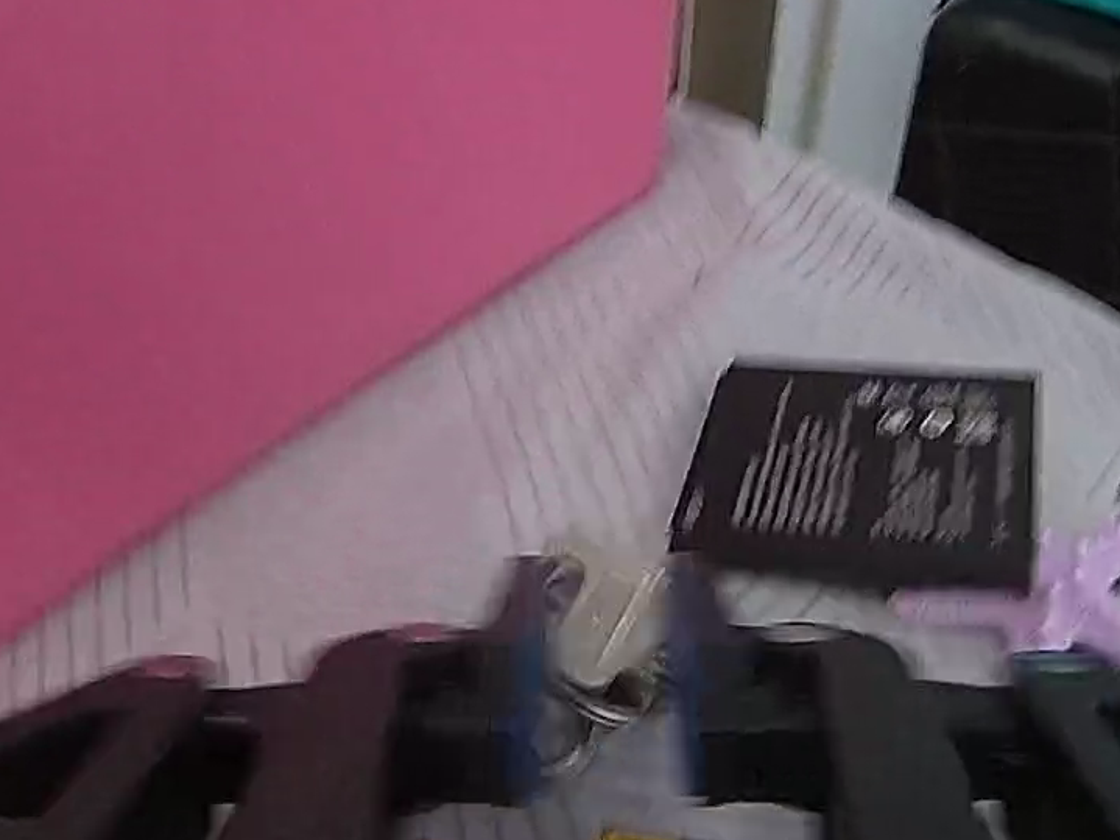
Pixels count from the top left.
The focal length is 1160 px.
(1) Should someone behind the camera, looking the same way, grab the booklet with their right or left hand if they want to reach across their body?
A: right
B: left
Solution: B
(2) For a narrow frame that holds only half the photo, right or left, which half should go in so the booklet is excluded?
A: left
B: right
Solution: A
